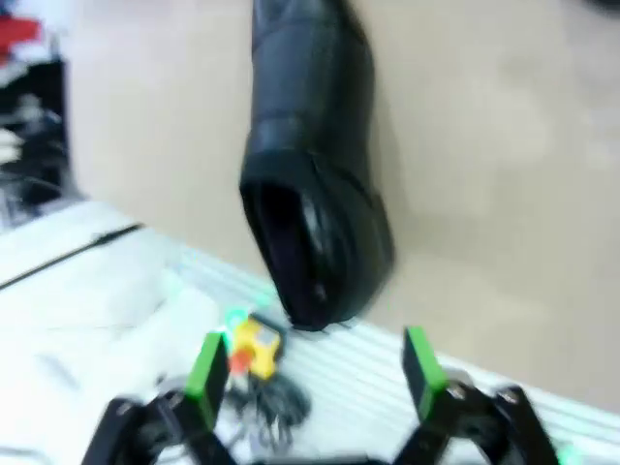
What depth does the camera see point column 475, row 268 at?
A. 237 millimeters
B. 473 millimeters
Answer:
A. 237 millimeters
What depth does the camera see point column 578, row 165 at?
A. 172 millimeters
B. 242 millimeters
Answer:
A. 172 millimeters
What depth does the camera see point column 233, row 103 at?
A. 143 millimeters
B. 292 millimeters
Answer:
B. 292 millimeters
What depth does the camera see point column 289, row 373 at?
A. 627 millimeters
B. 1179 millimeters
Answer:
A. 627 millimeters
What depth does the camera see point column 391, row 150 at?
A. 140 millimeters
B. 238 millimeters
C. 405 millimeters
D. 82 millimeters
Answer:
B. 238 millimeters
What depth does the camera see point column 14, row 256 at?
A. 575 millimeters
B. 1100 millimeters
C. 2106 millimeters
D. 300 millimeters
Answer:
B. 1100 millimeters
